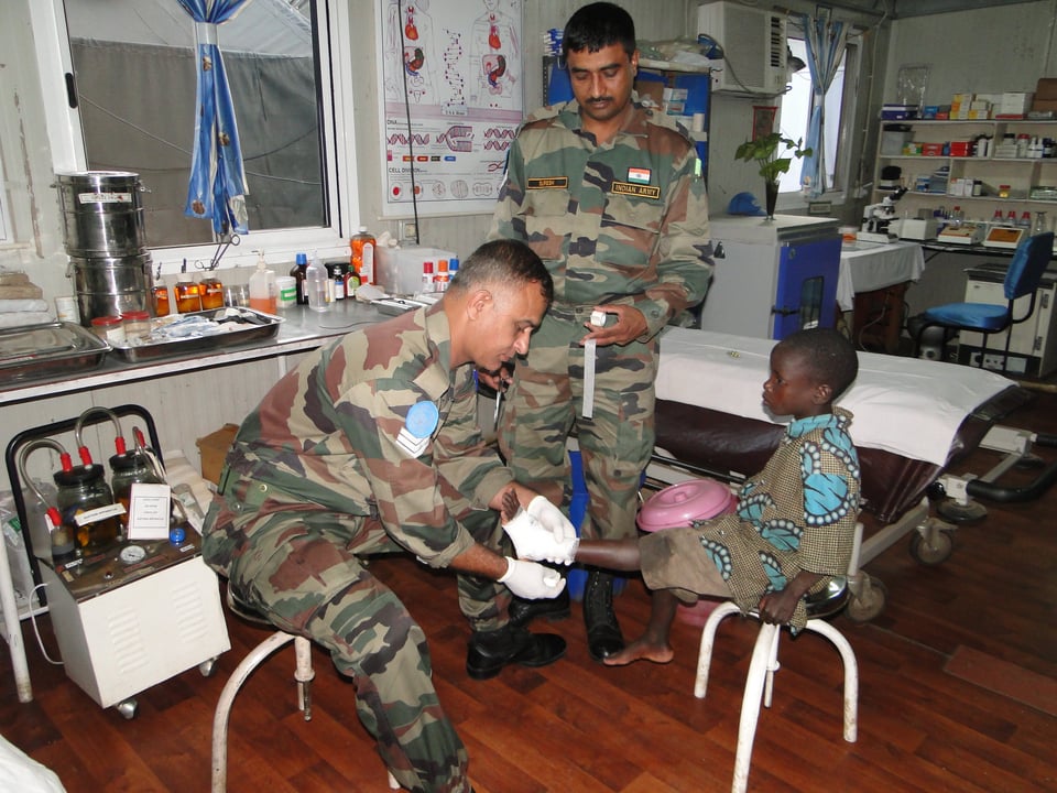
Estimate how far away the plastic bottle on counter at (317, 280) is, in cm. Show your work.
Opposite edges: (314, 257), (322, 311)
True size ≈ 20.3 cm
Size in pixels = √((322 − 314)² + (311 − 257)²) = 55 px
Focal length ≈ 790 px
Distance = focal length × true size / size in pixels = 790 × 20.3 / 55 = 291.6 cm
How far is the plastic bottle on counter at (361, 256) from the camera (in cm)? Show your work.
Opposite edges: (363, 228), (362, 284)
True size ≈ 21.9 cm
Size in pixels = √((363 − 362)² + (284 − 228)²) = 56 px
Distance = focal length × true size / size in pixels = 790 × 21.9 / 56 = 308.9 cm
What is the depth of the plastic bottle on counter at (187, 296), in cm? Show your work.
Opposite edges: (187, 273), (187, 313)
True size ≈ 13.4 cm
Size in pixels = 313 − 273 = 40 px
Distance = focal length × true size / size in pixels = 790 × 13.4 / 40 = 264.6 cm
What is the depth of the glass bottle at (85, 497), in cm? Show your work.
Opposite edges: (72, 465), (101, 547)
True size ≈ 23.2 cm
Size in pixels = √((101 − 72)² + (547 − 465)²) = 87 px
Distance = focal length × true size / size in pixels = 790 × 23.2 / 87 = 210.7 cm
